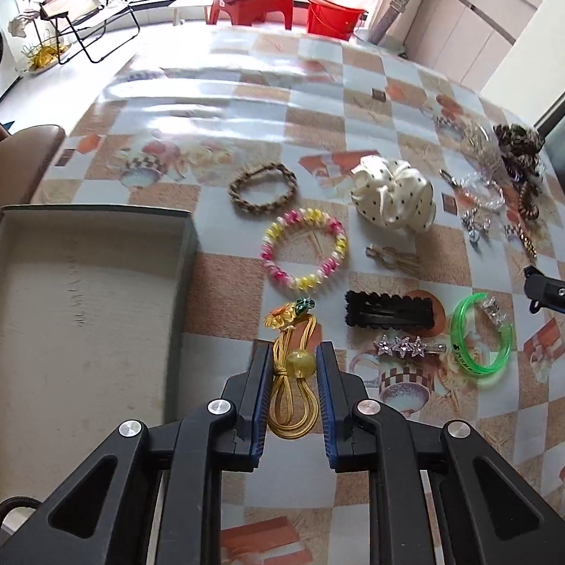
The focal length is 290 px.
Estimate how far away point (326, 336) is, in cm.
21.7
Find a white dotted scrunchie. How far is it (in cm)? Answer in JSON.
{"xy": [394, 198], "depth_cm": 22.7}
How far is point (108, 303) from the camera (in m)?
0.192
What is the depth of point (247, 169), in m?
0.259
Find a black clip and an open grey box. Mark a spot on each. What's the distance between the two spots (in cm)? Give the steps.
Black clip: at (389, 315), depth ≈ 22.4 cm
Open grey box: at (69, 322), depth ≈ 18.0 cm
Offset across the image ≈ 25.4 cm
Depth offset = 22.4 − 18.0 = 4.4 cm
Distance = √(offset across the image² + depth offset²) = √(25.4² + 4.4²) = 25.8 cm
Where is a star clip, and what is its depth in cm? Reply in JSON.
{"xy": [401, 346], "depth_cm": 21.6}
